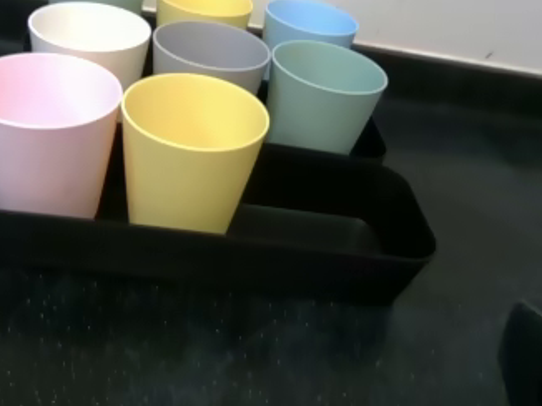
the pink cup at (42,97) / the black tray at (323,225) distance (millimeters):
189
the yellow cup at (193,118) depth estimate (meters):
0.306
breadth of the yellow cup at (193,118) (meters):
0.063
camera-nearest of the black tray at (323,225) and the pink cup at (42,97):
pink cup
